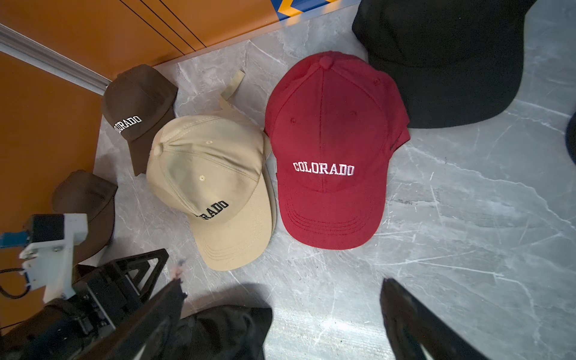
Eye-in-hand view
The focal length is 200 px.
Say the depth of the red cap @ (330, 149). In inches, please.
9.3 in.

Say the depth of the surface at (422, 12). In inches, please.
9.4 in.

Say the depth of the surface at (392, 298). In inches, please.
3.4 in.

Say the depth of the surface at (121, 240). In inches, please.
19.9 in.

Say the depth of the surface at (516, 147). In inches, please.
9.9 in.

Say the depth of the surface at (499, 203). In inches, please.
9.9 in.

